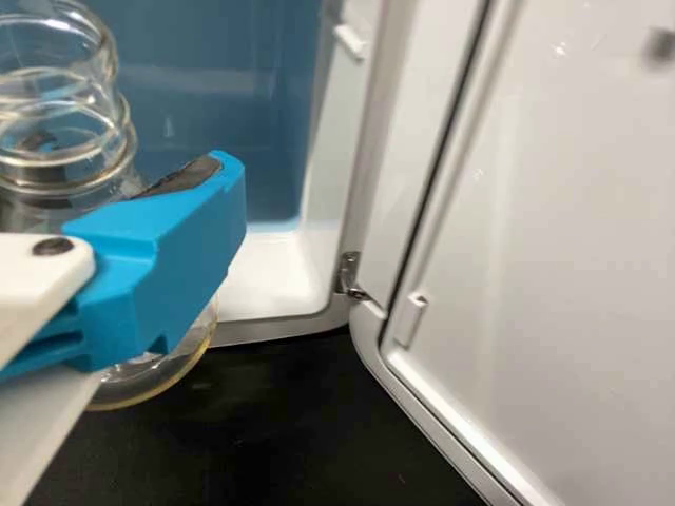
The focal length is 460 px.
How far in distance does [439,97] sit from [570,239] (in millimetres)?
74

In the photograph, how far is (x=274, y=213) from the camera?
1.204 ft

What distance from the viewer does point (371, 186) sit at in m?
0.24

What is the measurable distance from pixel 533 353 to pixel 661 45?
0.12 meters

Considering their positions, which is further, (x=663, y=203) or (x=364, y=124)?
(x=364, y=124)

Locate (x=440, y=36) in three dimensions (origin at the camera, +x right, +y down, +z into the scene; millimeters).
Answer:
(41, -83, 177)

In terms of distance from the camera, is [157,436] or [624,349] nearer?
[624,349]

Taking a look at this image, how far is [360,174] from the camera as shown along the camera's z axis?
0.772 ft

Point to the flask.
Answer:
(53, 116)

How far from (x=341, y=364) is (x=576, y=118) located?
0.21 metres

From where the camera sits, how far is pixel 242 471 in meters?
0.25

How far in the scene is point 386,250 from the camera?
0.24 metres

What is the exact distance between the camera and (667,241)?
14.3cm

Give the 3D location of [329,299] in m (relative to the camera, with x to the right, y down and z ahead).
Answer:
(-0.002, 0.029, 0.293)

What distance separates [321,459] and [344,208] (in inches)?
5.51

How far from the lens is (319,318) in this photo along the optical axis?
303 millimetres

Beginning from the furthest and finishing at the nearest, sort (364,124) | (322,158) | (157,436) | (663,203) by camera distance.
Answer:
1. (322,158)
2. (157,436)
3. (364,124)
4. (663,203)

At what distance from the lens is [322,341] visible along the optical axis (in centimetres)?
31.6
